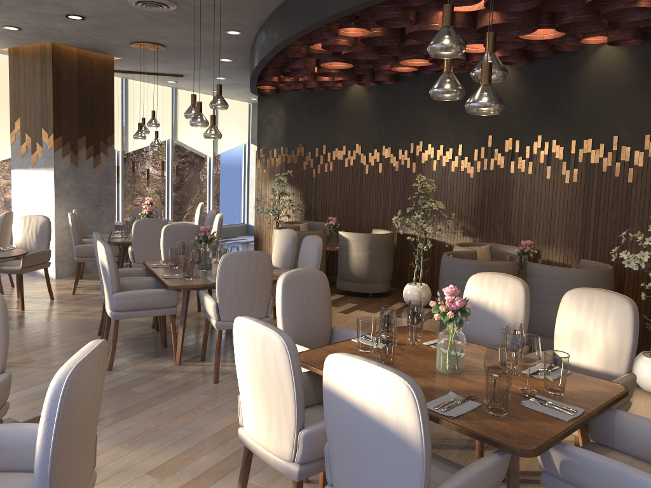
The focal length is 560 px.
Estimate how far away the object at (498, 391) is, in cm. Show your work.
Edge pixels: (499, 366), (496, 416)
True size ≈ 19.5 cm
Size in pixels = sqrt((499 - 496)^2 + (416 - 366)^2) = 50 px
Depth = focal length * true size / size in pixels = 560 * 19.5 / 50 = 218.4 cm
